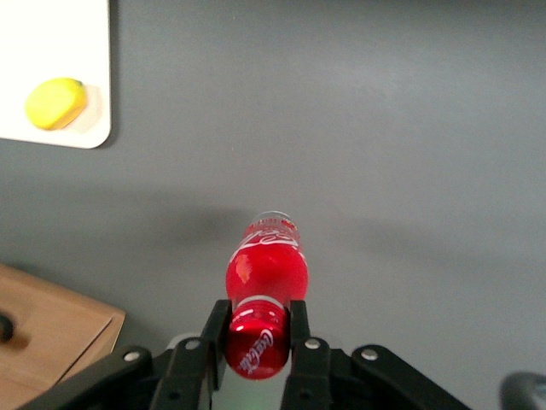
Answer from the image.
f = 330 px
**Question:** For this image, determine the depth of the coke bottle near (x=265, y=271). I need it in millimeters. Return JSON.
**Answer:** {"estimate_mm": 170}

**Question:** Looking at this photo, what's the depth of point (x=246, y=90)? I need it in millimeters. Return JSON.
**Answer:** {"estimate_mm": 457}

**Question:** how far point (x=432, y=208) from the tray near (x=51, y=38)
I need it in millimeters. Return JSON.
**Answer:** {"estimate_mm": 592}

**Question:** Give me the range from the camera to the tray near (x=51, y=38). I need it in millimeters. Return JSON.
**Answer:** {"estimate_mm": 436}

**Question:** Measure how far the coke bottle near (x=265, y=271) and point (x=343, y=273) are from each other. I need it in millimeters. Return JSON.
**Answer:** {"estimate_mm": 387}

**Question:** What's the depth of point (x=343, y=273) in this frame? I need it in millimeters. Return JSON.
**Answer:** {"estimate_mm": 532}

